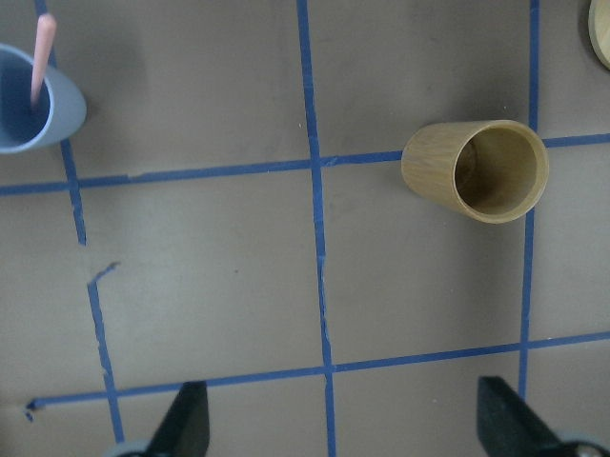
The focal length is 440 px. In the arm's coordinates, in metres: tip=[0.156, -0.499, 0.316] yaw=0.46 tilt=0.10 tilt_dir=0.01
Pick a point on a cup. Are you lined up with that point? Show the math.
Cup: at (483, 168)
Where the gripper would land: (291, 237)
Gap right in the picture ≈ 0.192 m
Gap up in the picture ≈ 0.069 m
Picture right, in the arm's axes = (cos(yaw), sin(yaw)) = (cos(0.46), sin(0.46)) = (0.896, 0.444)
Picture up, in the arm's axes = (-sin(yaw), cos(yaw)) = (-0.444, 0.896)
Move = gap right * picture right + gap up * picture up = 0.192 * (0.896, 0.444) + 0.069 * (-0.444, 0.896) = (0.141, 0.147) m
New position = tip + move = (0.156, -0.499) + (0.141, 0.147) = (0.297, -0.352) m
Distance to move = sqrt(0.141^2 + 0.147^2) = 0.204 m
Lined up (within 0.02 m)? 0.204 >= 0.02, so no
